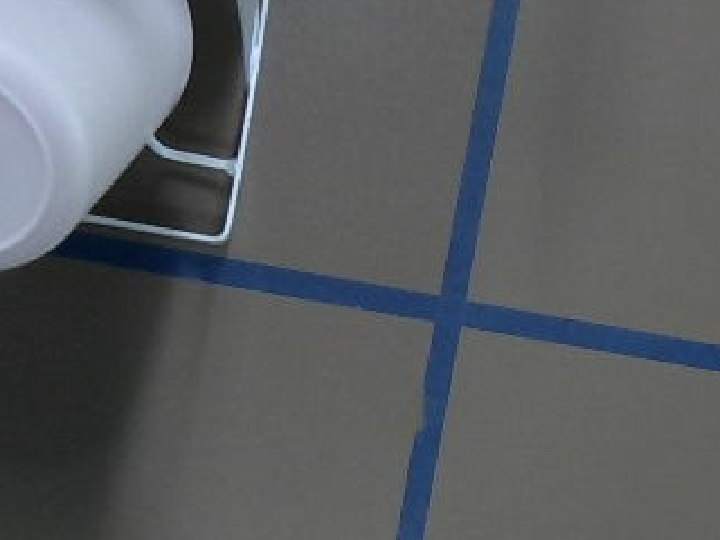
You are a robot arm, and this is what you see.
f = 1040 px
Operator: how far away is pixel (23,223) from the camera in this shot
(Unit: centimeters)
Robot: ~21.7 cm
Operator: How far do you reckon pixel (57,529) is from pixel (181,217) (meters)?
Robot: ~0.117 m
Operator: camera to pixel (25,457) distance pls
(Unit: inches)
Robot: ~14.2 in
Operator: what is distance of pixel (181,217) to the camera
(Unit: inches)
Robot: ~14.5 in
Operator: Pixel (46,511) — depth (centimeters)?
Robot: ~36.2 cm
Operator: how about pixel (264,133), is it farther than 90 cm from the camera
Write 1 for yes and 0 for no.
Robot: 0
